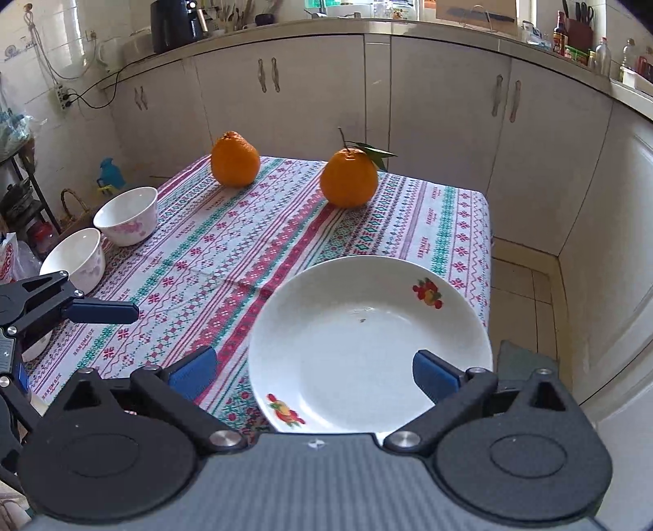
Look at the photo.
Could you estimate how far the top plate seen at column 359, row 347 is from the camera? Roughly is fine.
247 mm.
Camera distance of point column 530, row 311? Roughly is fine.
871 mm.
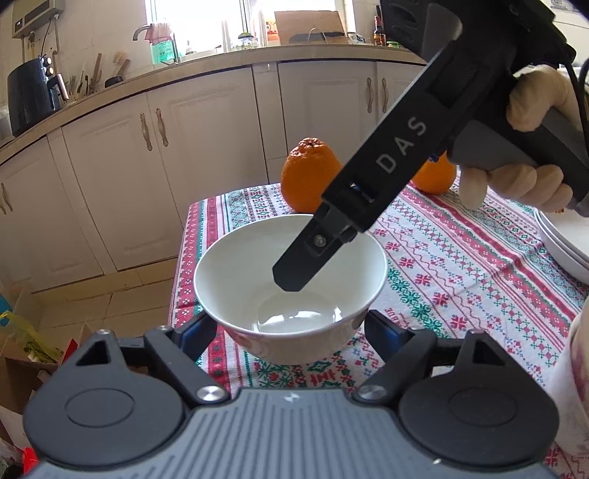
Could you estimate how far point column 165, row 204 is from the camera? Roughly is fine.
939 mm.
Camera distance of point column 195, row 21? Roughly is fine.
979 mm.
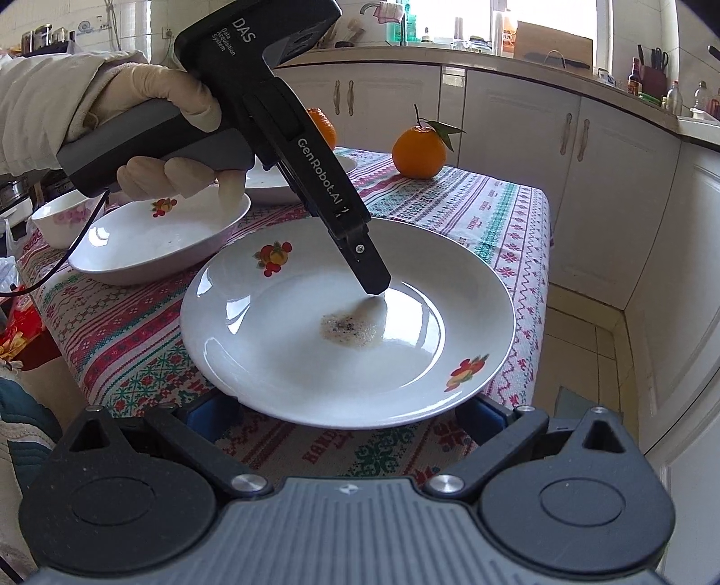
Could you estimate how far the table seen at column 504, row 225 is from the camera? Roughly is fine.
334 mm.
Camera distance of point column 99, row 303? Roughly is fine.
208 mm.
